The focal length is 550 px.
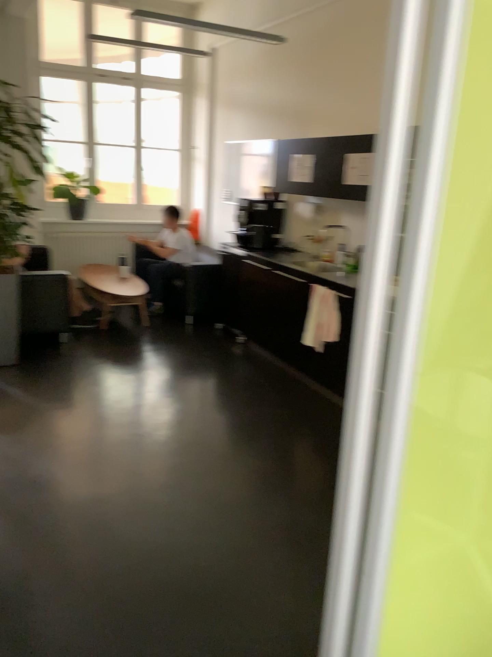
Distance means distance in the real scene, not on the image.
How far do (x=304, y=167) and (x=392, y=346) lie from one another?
3744mm

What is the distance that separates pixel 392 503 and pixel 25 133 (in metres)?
3.83

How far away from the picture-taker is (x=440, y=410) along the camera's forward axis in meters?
1.22

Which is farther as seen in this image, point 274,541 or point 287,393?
point 287,393

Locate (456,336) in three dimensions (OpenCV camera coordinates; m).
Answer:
(0.44, 0.03, 1.12)

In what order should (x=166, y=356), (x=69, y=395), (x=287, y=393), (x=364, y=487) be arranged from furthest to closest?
(x=166, y=356) > (x=287, y=393) > (x=69, y=395) > (x=364, y=487)

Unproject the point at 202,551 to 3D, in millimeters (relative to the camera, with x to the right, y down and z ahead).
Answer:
(-183, 992, 2352)

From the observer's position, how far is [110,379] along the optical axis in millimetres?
4160

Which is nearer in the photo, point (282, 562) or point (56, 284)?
point (282, 562)

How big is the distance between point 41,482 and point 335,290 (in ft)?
7.61

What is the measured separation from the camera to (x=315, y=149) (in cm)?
438

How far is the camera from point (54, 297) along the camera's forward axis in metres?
4.78

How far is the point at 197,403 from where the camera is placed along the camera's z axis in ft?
12.7

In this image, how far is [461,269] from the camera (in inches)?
41.8

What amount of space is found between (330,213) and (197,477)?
2.51 metres

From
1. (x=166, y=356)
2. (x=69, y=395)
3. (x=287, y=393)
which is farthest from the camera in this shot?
(x=166, y=356)

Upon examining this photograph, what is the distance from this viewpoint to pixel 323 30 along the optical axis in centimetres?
445

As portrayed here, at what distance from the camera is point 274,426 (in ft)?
11.7

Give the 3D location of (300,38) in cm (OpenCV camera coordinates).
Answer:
(47, -241, 466)

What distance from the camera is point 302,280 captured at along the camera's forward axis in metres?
4.20

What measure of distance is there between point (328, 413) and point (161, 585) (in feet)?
6.17

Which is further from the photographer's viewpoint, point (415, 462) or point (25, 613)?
point (25, 613)

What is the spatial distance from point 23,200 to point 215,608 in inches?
125
